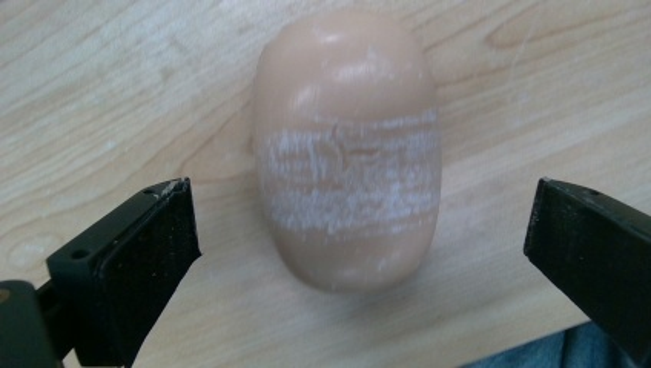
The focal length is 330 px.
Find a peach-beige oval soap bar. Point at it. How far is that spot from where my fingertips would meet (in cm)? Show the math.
Where the fingertips would meet: at (354, 206), depth: about 11.4 cm
Peach-beige oval soap bar: at (346, 134), depth: about 9.3 cm
Forward = object depth - fingertip depth = 9.3 - 11.4 = -2.1 cm
Right of the fingertips: about -0.4 cm
Down from the fingertips: about -2.1 cm
Straight-line distance = sqrt(forward^2 + right^2 + down^2) = sqrt((-2.1)^2 + (-0.4)^2 + (-2.1)^2) = 3.0 cm
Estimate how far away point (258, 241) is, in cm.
13.0
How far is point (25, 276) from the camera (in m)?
0.132
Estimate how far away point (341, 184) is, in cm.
9.6
